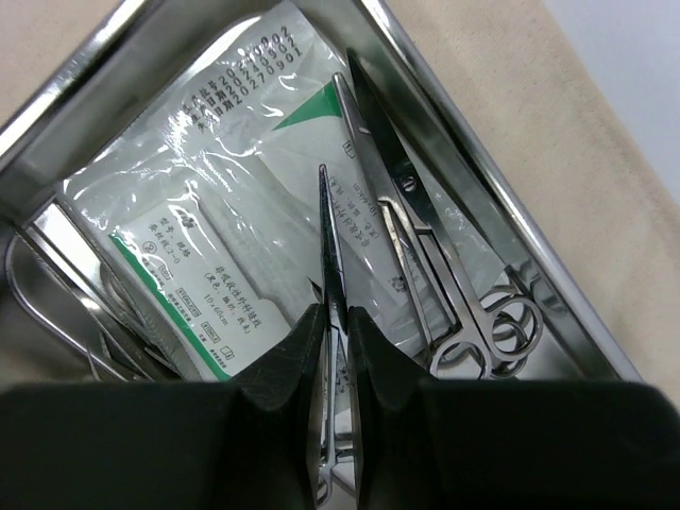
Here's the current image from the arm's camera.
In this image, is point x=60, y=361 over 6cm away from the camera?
Yes.

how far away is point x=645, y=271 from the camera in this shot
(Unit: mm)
Around 174mm.

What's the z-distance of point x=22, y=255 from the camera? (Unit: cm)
Around 14.0cm.

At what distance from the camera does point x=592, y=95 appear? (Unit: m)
Around 0.149m.

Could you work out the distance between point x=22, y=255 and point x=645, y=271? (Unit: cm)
Around 23.9cm.

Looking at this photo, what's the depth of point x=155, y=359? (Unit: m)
Around 0.158m.

